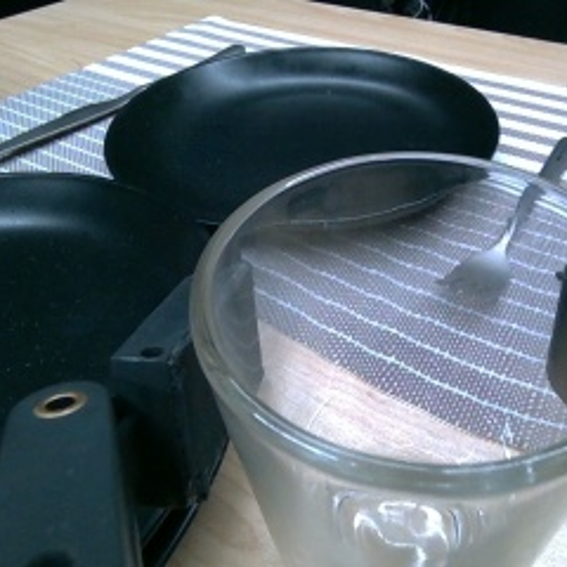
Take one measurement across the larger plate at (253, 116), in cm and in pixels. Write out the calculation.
Physical size ≈ 21.0 cm
Edge pixels: (109, 168), (464, 82)
Size in pixels = √((464 − 109)² + (168 − 82)²) = 365 px
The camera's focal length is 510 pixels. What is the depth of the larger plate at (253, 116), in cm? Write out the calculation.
Depth = focal length × physical size / size in pixels = 510 × 21.0 / 365 = 29.3 cm
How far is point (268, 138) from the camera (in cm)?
30.4
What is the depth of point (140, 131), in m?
0.28
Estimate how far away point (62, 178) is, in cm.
22.0
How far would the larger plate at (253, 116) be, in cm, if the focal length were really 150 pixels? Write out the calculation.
Depth = focal length × physical size / size in pixels = 150 × 21.0 / 365 = 8.6 cm
